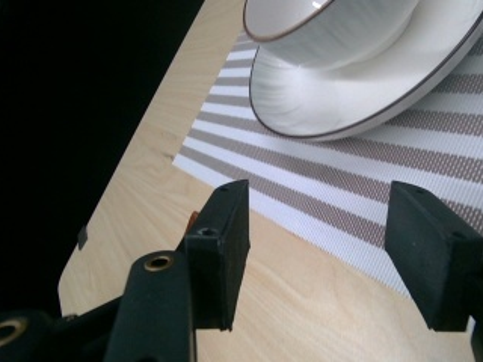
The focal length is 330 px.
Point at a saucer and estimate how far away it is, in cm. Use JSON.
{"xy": [314, 104], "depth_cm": 23.4}
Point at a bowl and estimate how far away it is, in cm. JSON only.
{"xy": [323, 33], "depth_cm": 16.1}
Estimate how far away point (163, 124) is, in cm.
45.7
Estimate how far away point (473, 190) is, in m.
0.147
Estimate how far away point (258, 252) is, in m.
0.229
